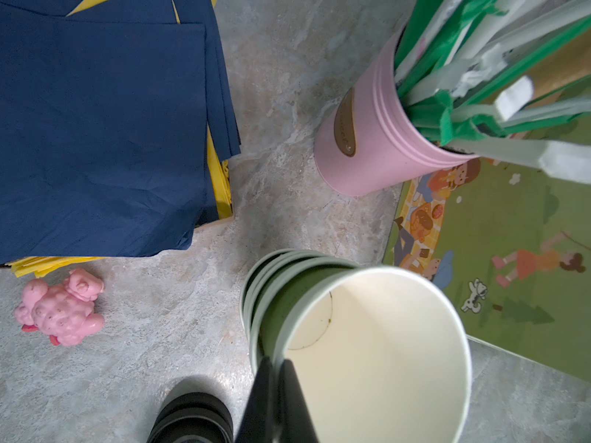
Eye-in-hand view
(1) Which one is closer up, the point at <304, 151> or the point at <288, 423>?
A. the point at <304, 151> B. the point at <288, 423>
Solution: B. the point at <288, 423>
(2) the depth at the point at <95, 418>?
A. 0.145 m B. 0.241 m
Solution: B. 0.241 m
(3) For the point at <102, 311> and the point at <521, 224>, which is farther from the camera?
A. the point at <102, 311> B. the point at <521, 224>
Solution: A. the point at <102, 311>
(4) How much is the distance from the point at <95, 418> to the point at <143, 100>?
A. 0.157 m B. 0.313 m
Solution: B. 0.313 m
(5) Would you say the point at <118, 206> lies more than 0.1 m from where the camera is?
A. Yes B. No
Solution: A. Yes
